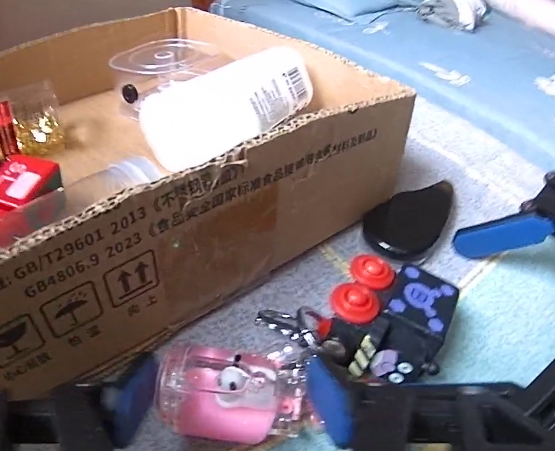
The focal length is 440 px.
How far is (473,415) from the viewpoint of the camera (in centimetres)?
8.2

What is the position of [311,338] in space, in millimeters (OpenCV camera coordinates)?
(13, 42, 162)

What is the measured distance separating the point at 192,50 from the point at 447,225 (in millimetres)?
215

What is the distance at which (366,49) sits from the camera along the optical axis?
823mm

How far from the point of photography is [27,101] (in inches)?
9.22

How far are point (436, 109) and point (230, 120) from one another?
0.807 ft

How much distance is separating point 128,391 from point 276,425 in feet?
0.18

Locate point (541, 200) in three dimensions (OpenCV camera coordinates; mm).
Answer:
(137, -15, 198)

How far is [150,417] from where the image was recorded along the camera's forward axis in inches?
6.00

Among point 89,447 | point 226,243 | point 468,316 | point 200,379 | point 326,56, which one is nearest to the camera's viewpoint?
point 89,447

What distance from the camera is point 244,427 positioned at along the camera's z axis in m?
0.13

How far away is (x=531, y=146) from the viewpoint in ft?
1.97

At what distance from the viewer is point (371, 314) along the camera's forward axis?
16.1 cm

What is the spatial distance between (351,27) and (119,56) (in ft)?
2.55

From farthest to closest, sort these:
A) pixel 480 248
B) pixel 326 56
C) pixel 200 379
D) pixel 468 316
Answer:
pixel 326 56 > pixel 480 248 > pixel 468 316 > pixel 200 379

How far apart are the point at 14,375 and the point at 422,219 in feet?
0.69

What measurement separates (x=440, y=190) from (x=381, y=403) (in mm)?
196

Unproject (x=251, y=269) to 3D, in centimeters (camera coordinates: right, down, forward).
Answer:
(-1.1, 1.9, 19.3)

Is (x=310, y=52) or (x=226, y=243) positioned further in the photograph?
(x=310, y=52)

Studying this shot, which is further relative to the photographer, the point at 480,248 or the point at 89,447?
the point at 480,248

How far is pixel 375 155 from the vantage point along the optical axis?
212 millimetres

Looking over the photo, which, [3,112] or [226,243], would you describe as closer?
[226,243]

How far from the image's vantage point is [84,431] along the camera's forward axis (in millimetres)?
72
